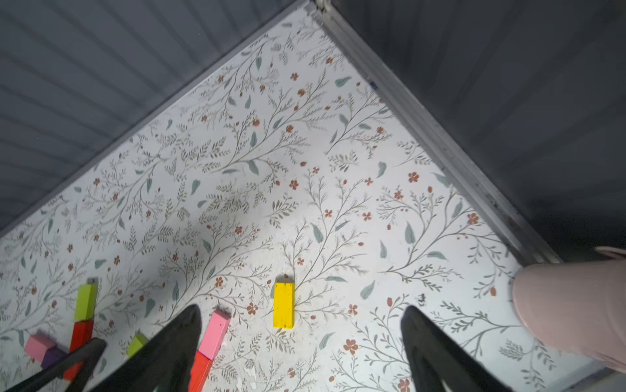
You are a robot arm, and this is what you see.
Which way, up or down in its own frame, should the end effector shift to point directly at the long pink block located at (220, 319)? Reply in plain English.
In the gripper frame, pointing straight at the long pink block located at (220, 319) requires the gripper to move down.
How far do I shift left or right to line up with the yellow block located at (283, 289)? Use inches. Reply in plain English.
The lateral shift required before the jaws line up with the yellow block located at (283, 289) is 1.3 inches to the left.
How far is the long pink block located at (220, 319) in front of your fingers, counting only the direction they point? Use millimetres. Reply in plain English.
The approach-axis offset between the TCP and the long pink block located at (220, 319) is 172 millimetres.
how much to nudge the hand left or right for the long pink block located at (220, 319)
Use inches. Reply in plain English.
For the fingers to line up with the long pink block located at (220, 319), the hand should shift 5.4 inches to the left.
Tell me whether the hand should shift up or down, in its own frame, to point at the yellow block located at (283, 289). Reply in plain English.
In the gripper's frame, the vertical direction toward the yellow block located at (283, 289) is down.
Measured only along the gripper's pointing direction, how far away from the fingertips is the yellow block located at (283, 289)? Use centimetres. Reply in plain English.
The yellow block located at (283, 289) lies ahead of the gripper tips, along the gripper axis, by 18.4 centimetres.
